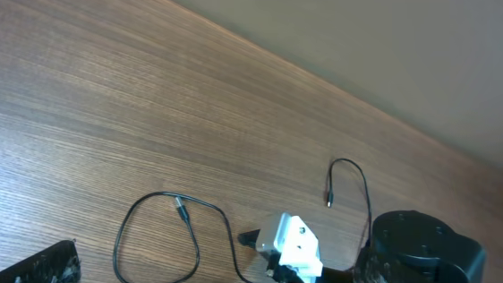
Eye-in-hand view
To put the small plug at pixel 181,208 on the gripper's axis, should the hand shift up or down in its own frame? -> down
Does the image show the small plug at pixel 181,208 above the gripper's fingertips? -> yes
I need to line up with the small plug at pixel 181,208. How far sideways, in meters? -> left by 0.05 meters
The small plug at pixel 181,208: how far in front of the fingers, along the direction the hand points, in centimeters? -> 23 centimeters
